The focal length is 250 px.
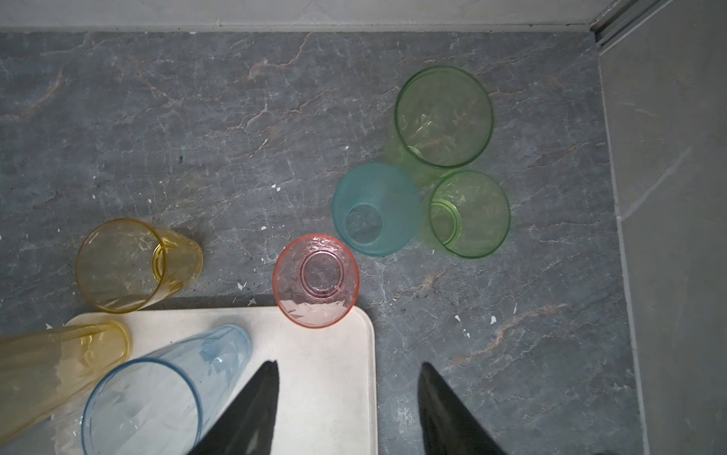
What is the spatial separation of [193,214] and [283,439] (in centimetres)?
28.7

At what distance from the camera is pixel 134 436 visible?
7.66 inches

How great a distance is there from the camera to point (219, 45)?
358mm

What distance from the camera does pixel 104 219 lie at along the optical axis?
33.3 centimetres

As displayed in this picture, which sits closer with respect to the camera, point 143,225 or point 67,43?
point 143,225

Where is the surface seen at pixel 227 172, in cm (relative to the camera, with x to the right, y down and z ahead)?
(-16.1, -6.9, 34.2)

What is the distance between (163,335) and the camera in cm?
31.9

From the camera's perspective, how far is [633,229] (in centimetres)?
38.5

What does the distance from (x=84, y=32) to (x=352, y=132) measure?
0.39m

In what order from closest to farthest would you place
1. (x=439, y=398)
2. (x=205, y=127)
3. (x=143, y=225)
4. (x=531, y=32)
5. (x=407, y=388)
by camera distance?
(x=439, y=398), (x=143, y=225), (x=407, y=388), (x=205, y=127), (x=531, y=32)

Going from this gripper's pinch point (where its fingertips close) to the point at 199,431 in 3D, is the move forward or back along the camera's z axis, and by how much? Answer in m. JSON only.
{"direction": "forward", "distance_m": 0.085}

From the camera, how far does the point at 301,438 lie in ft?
1.02

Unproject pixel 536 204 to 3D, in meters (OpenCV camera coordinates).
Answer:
(0.260, -0.030, 0.352)

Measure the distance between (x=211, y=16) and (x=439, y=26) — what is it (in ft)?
1.07

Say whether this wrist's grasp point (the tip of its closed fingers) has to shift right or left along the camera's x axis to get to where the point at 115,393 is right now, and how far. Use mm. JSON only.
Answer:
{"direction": "left", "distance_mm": 171}

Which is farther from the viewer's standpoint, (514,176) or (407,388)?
(514,176)

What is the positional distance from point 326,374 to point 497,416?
0.738 feet

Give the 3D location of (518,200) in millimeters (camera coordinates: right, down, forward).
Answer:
(235, -35, 352)

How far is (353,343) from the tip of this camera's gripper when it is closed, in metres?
0.24

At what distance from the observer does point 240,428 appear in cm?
6.4

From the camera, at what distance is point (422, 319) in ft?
1.09

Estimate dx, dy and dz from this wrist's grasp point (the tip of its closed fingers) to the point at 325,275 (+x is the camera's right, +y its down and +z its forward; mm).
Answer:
(-28, 8, 239)

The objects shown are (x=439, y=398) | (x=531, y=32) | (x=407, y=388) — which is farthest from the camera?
(x=531, y=32)

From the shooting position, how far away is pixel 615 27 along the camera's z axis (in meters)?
0.38

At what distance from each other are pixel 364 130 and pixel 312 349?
0.28m

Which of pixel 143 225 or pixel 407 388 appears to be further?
pixel 407 388

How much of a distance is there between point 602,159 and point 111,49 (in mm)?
702
